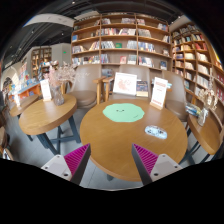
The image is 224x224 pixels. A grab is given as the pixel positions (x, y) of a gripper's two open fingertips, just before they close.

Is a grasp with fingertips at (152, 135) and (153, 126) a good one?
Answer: Yes

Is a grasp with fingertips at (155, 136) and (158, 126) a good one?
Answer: Yes

